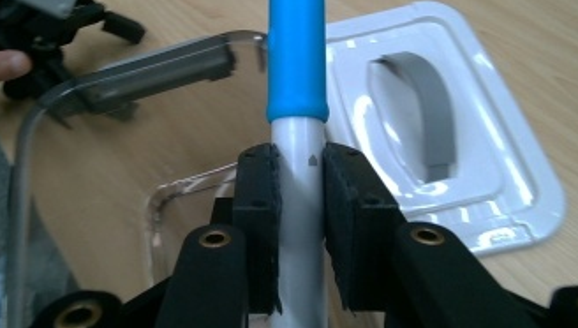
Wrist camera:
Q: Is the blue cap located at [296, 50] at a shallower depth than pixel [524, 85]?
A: Yep.
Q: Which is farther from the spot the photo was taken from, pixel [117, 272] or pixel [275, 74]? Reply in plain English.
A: Pixel [117, 272], it's more distant.
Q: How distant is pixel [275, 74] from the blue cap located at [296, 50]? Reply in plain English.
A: Straight line: 0.4 inches.
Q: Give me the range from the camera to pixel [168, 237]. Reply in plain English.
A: Maybe 12.1 inches.
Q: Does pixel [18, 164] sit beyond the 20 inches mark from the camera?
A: Nope.
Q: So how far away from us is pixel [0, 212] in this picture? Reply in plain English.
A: Somewhere near 40.3 inches.
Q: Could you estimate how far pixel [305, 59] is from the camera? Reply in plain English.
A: That's 4.4 inches.
